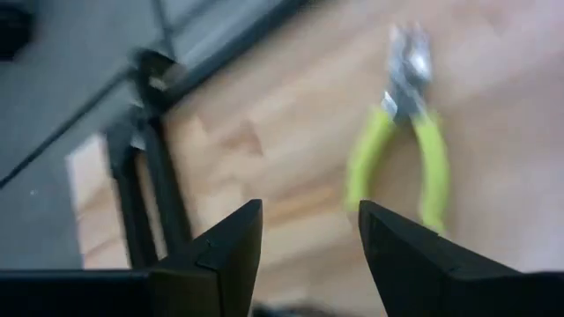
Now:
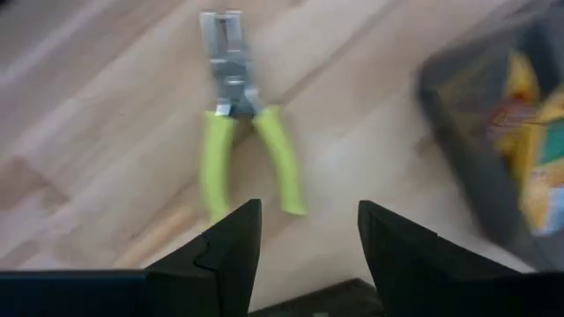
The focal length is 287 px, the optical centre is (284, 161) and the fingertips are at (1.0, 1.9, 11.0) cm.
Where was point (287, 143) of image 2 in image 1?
[443, 154]
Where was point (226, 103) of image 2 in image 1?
[393, 103]
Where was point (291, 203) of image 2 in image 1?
[426, 210]
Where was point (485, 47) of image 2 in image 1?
out of view
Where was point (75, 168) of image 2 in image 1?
[274, 135]
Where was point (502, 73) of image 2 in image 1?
out of view
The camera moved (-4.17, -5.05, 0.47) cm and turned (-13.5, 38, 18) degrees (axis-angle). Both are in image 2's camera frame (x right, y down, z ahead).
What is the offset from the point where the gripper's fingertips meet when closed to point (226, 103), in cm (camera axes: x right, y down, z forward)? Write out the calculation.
Match in image 1: (393, 103)
Lens distortion: small
Without the rotation = (393, 103) rotated by (13.5, -38, -18) degrees = (160, 24)
Parallax in y = 24 - 103 = -79 px
Pixels from centre = 24 - 161 = -137 px
Depth = (focal length · move down - pixels from centre · move ahead) / parallax = (287 · (-5.05) - (-137) · 0.47) / (-79) = (-1449.35 - (-64.39)) / (-79) = -1384.96 / (-79) = 17.5 cm
Right of the camera = (x - centre x) · depth / focal length = (226 - 284) · 17.5 / 287 = -3.5 cm
Down from the camera = (y - centre y) · depth / focal length = (103 - 161) · 17.5 / 287 = -3.5 cm
From the fingertips = (right, down, depth) - fingertips = (-3.5, -3.5, 17.5) - (1.0, 1.9, 11.0) = (-4.5, -5.4, 6.5) cm
Between the fingers? no
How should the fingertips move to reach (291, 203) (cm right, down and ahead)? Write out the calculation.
Match in image 1: (426, 210)
Lens distortion: small
Without the rotation = (426, 210) rotated by (13.5, -38, -18) degrees = (224, 126)
Parallax in y = 126 - 203 = -77 px
Pixels from centre = 126 - 161 = -35 px
Depth = (focal length · move down - pixels from centre · move ahead) / parallax = (287 · (-5.05) - (-35) · 0.47) / (-77) = (-1449.35 - (-16.45)) / (-77) = -1432.9 / (-77) = 18.6 cm
Right of the camera = (x - centre x) · depth / focal length = (291 - 284) · 18.6 / 287 = 0.5 cm
Down from the camera = (y - centre y) · depth / focal length = (203 - 161) · 18.6 / 287 = 2.7 cm
From the fingertips = (right, down, depth) - fingertips = (0.5, 2.7, 18.6) - (1.0, 1.9, 11.0) = (-0.5, 0.8, 7.6) cm
Between the fingers? no
